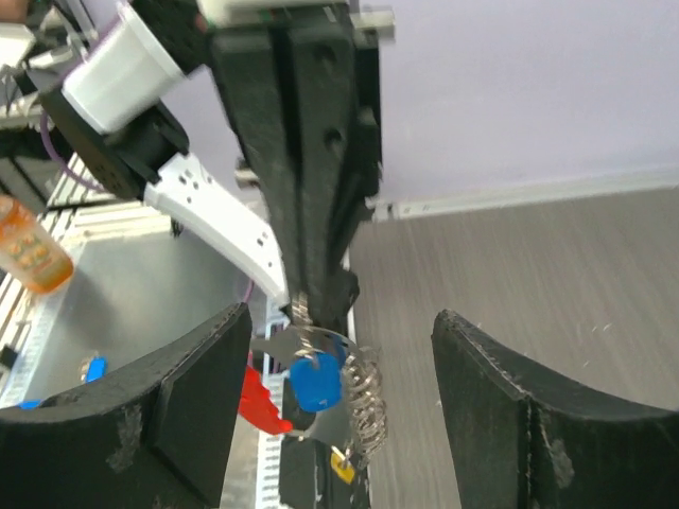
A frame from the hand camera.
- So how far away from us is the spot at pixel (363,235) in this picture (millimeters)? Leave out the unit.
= 756
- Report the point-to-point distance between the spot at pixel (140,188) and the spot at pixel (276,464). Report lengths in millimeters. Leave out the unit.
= 346
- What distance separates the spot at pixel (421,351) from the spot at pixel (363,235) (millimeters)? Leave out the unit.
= 228
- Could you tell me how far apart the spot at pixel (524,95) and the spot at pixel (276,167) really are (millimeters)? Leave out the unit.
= 635
